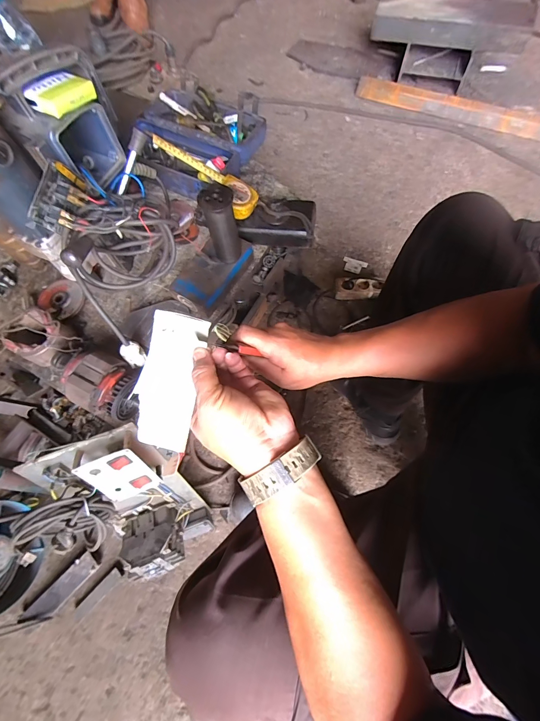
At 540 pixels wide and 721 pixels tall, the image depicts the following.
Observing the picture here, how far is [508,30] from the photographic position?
1.090 meters

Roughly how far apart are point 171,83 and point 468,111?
103.1 cm

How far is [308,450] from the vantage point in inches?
10.96

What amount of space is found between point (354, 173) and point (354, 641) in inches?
49.47

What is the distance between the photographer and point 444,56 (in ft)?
3.791

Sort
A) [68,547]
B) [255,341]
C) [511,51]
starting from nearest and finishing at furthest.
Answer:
[255,341]
[68,547]
[511,51]

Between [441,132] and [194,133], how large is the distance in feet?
3.175

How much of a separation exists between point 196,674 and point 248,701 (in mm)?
46

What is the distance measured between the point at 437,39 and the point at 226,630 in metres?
1.728

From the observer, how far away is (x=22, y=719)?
0.626 meters

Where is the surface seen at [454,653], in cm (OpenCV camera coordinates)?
(17.4, 27.6, 29.9)

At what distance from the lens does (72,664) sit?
2.142 feet

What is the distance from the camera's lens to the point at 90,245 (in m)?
0.459

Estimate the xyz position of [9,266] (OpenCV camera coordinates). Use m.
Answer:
(-0.534, -0.192, 0.649)

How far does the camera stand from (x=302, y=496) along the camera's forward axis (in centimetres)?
26.4

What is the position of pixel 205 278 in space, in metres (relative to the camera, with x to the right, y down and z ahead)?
(-0.118, -0.150, 0.582)

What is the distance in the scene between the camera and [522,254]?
423mm

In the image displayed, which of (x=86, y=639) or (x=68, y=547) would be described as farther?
(x=86, y=639)

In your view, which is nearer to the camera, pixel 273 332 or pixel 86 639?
pixel 273 332

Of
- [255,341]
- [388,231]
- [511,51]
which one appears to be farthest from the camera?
[511,51]

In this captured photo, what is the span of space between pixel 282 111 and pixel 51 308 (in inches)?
45.92

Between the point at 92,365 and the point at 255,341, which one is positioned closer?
the point at 255,341

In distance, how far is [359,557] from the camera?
10.43 inches
